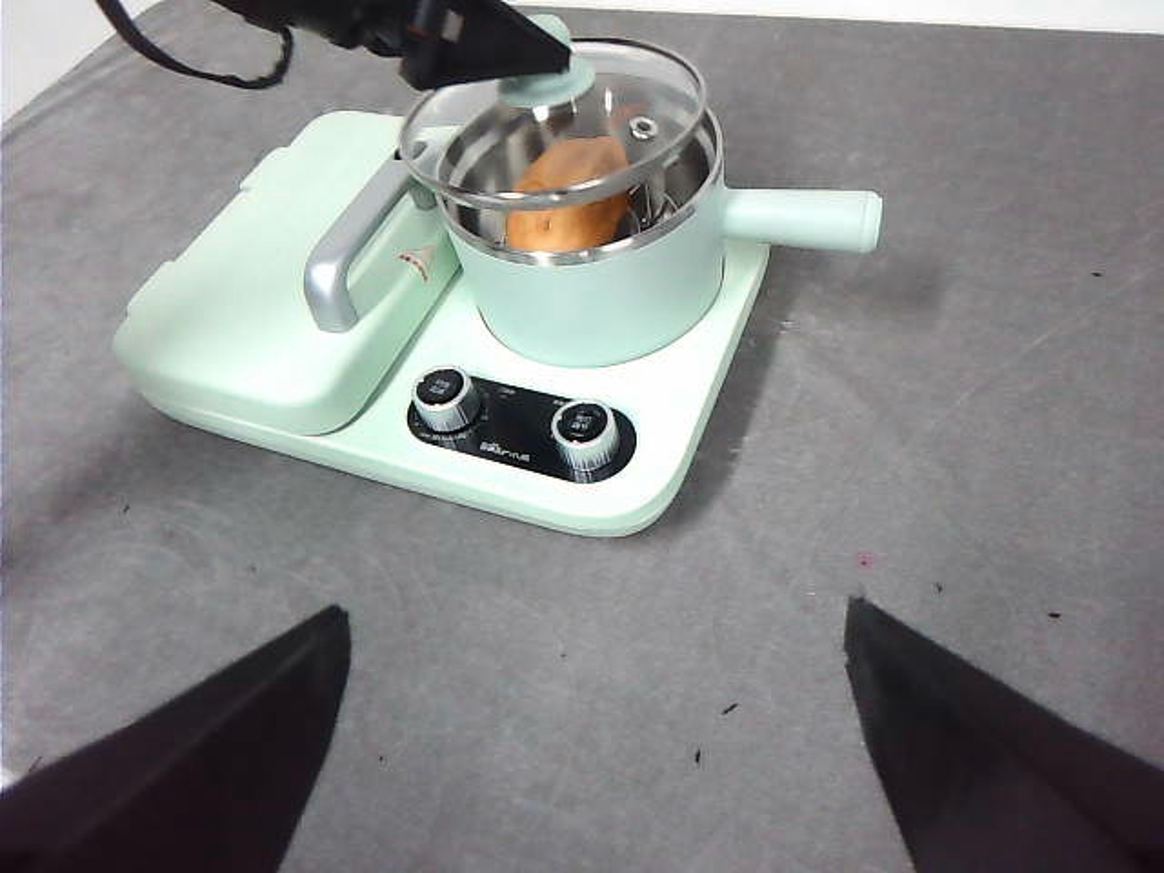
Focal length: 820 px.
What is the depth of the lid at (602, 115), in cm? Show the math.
Real span ~ 15.6 cm
Edge pixels: (421, 178), (701, 81)
Span in the image = sqrt((701 - 421)**2 + (178 - 81)**2) = 296 px
Depth = focal length * real span / span in the image = 820 * 15.6 / 296 = 43.2 cm
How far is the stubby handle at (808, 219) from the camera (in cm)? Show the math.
Real span ~ 7.8 cm
Edge pixels: (724, 217), (878, 222)
Span in the image = sqrt((878 - 724)**2 + (222 - 217)**2) = 154 px
Depth = focal length * real span / span in the image = 820 * 7.8 / 154 = 41.5 cm
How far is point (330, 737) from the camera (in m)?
0.12
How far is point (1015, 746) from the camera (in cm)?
8.1
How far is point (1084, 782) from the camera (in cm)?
7.5
